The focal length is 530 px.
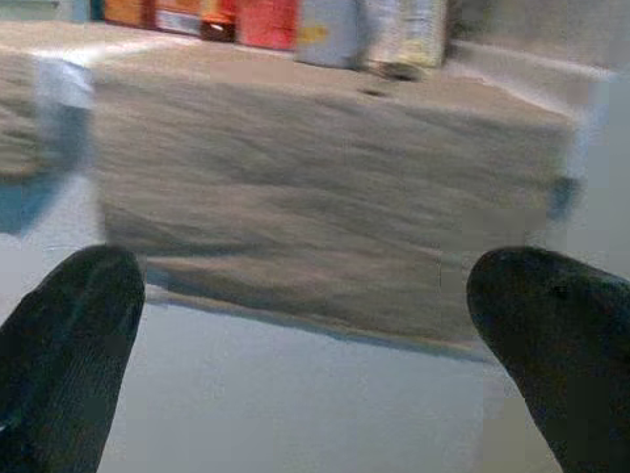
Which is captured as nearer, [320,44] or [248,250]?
[248,250]

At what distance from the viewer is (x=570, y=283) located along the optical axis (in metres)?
0.08

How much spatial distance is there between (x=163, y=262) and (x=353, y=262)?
15.1 cm

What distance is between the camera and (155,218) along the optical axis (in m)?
0.39

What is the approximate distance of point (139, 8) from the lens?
2.507 ft

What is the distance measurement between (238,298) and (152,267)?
0.244 ft

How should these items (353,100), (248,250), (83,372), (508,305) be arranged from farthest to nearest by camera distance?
(248,250) > (353,100) > (508,305) > (83,372)

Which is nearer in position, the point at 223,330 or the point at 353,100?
the point at 353,100

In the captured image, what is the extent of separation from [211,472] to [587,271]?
52.5 centimetres

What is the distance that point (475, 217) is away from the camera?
1.248 feet

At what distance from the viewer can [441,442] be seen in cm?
48.3

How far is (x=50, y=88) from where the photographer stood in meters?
0.37

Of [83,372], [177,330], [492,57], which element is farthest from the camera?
[492,57]

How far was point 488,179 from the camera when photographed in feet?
1.21

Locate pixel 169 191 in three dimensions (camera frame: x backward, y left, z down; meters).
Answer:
(-0.383, 0.107, -0.033)

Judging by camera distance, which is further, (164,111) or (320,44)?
(320,44)

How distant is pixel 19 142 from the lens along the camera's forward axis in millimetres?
382

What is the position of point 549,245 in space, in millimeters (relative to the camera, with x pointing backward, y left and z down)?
(-385, -164, 6)

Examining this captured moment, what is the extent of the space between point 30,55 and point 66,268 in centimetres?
34.9

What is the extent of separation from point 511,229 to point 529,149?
58 mm

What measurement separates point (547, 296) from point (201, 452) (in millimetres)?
505

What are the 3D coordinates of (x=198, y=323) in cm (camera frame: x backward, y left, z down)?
(-45.7, 10.2, 7.6)

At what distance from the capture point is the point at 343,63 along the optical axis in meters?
0.52
